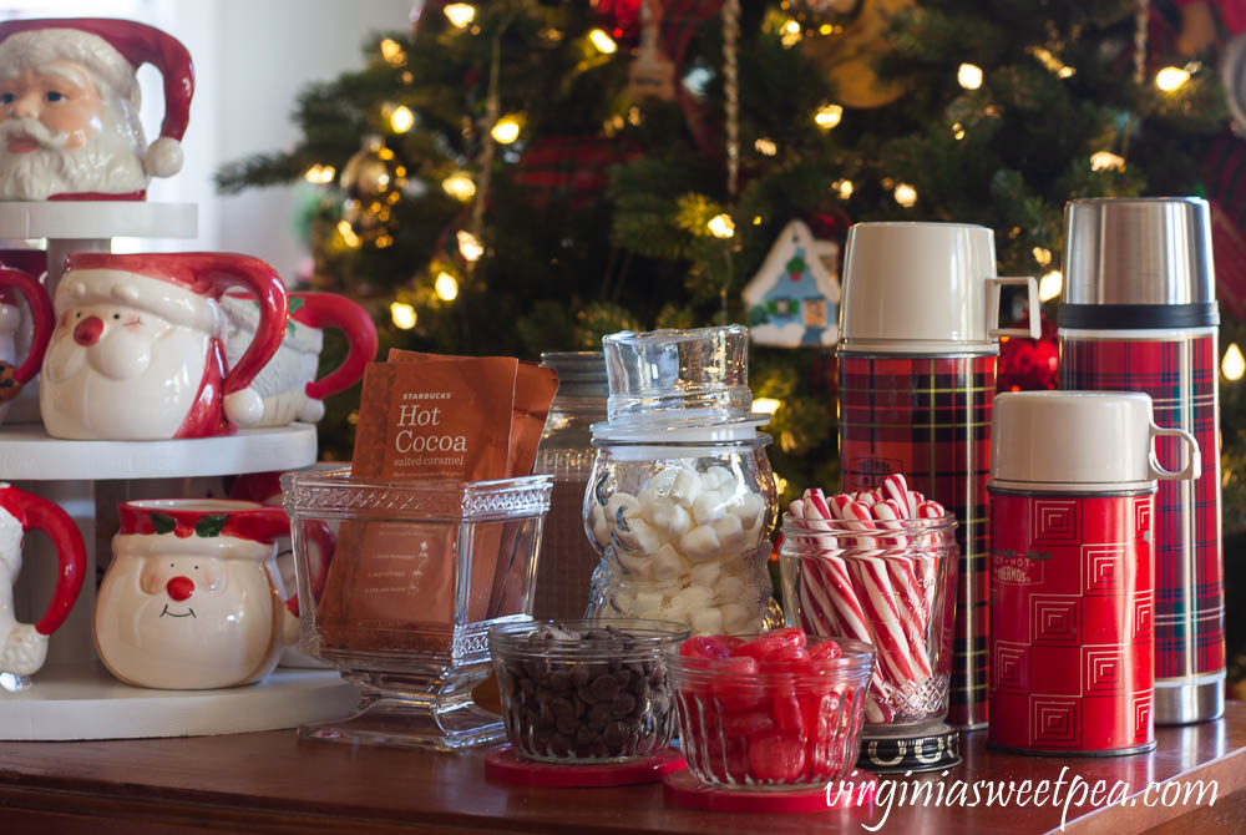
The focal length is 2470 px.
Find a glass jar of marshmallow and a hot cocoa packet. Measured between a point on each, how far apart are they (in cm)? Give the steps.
Glass jar of marshmallow: pixel (682, 485), depth ≈ 120.6 cm
Hot cocoa packet: pixel (421, 451), depth ≈ 124.6 cm
Offset in the image plane ≈ 13.1 cm
Depth offset = 124.6 − 120.6 = 4.0 cm
Straight-line distance = √(offset in the image plane² + depth offset²) = √(13.1² + 4.0²) = 13.7 cm
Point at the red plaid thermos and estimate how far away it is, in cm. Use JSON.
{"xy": [1175, 365], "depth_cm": 126.1}
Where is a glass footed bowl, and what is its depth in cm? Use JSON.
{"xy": [411, 596], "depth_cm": 121.2}
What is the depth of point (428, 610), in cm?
121.1
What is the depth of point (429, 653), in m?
1.218
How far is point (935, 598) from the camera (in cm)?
118.2
